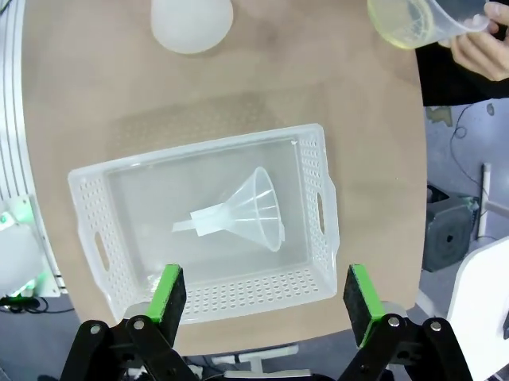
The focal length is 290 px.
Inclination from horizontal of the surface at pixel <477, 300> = 1°
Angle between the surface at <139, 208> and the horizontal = 1°
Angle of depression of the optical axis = 77°
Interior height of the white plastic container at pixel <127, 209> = 7.6 cm
